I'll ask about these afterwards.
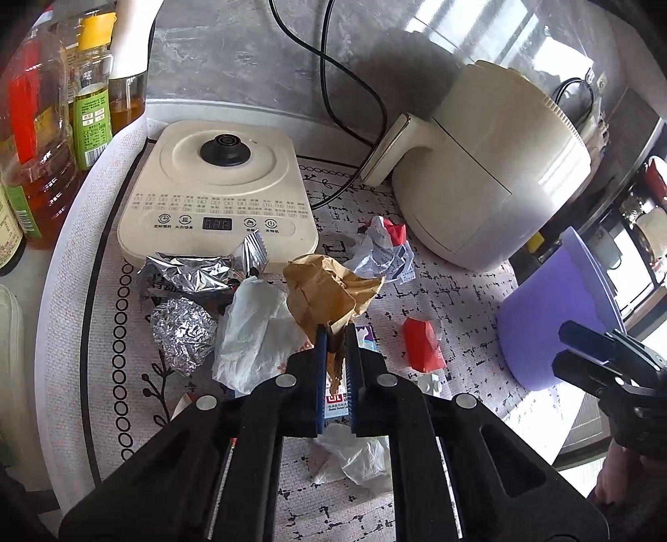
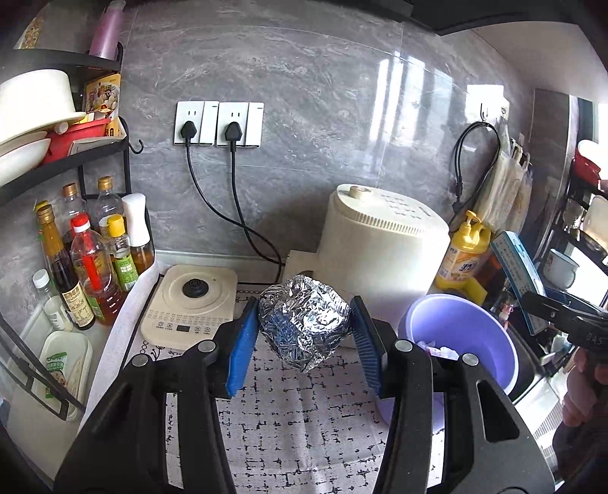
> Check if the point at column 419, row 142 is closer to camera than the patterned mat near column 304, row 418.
No
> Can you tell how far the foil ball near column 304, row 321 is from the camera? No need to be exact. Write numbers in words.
Ninety-eight millimetres
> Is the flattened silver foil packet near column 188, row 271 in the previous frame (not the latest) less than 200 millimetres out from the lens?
Yes
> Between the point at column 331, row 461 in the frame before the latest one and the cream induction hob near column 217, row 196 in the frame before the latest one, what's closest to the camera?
The point at column 331, row 461 in the frame before the latest one
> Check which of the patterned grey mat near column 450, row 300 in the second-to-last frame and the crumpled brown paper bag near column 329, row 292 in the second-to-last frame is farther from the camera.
The patterned grey mat
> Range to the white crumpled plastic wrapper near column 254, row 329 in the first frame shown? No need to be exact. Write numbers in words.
One hundred thirty-nine millimetres
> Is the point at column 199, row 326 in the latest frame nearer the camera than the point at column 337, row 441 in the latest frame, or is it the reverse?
The point at column 337, row 441 in the latest frame
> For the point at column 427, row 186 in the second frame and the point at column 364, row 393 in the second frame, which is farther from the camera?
The point at column 427, row 186 in the second frame
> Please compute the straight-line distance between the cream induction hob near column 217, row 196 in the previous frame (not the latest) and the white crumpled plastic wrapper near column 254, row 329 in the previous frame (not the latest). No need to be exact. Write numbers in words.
One hundred twenty-eight millimetres
